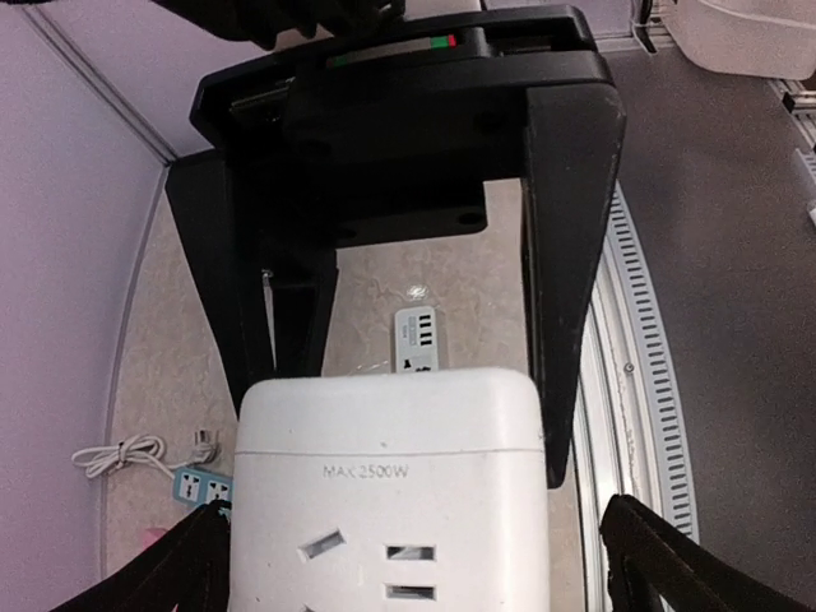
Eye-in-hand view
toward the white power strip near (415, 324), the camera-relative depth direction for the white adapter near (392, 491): farther
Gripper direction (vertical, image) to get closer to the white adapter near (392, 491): up.
